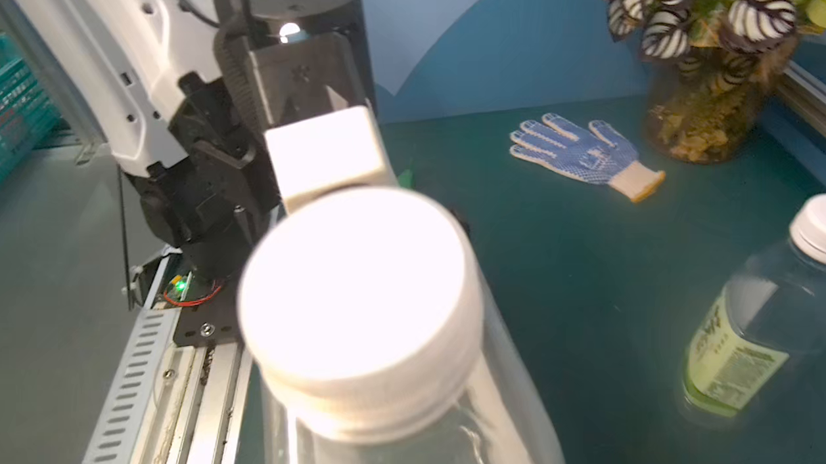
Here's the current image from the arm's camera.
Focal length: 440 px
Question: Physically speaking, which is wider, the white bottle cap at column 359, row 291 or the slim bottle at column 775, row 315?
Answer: The slim bottle

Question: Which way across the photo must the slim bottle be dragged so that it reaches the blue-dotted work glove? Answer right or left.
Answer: Left

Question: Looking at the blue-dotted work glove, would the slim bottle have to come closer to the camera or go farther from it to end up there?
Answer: Farther

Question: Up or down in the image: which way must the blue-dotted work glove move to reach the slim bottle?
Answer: Down

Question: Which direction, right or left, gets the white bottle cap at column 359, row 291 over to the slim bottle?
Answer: Right

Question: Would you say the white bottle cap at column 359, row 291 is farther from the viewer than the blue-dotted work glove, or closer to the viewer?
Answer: Closer

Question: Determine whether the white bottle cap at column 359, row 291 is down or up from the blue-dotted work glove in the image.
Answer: Down

